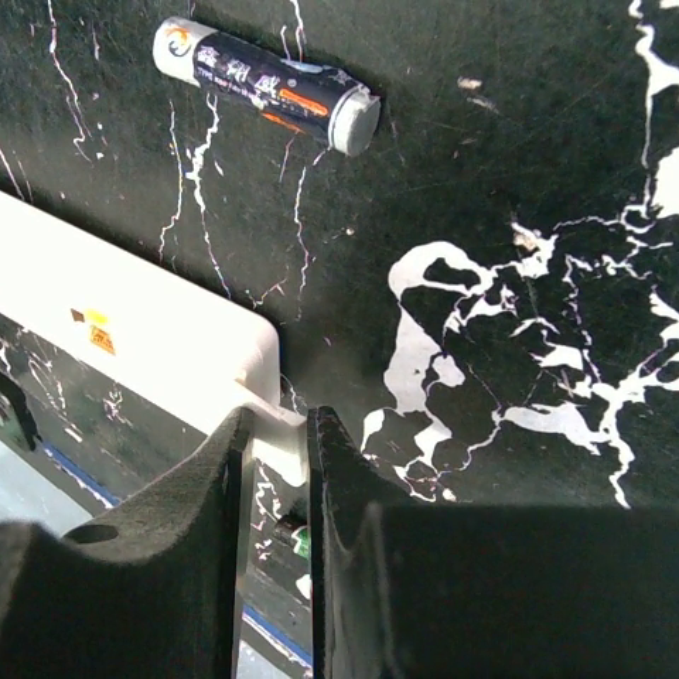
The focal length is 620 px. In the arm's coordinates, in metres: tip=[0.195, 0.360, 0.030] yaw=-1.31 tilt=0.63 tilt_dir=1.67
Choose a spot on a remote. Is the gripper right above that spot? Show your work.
Remote: pixel (153, 326)
Spot straight below the gripper: (318, 377)
Gap right in the image ≈ -0.037 m
Gap up in the image ≈ 0.014 m
Image right, in the arm's axes = (cos(yaw), sin(yaw)) = (cos(-1.31), sin(-1.31)) = (0.258, -0.966)
Image up, in the arm's axes = (-sin(yaw), cos(yaw)) = (0.966, 0.258)
Move = gap right * image right + gap up * image up = -0.037 * (0.258, -0.966) + 0.014 * (0.966, 0.258) = (0.004, 0.039) m
New position = tip + move = (0.195, 0.360) + (0.004, 0.039) = (0.199, 0.399) m
Distance to move = sqrt(0.004^2 + 0.039^2) = 0.039 m
Lined up (within 0.02 m)? 0.039 >= 0.02, so no
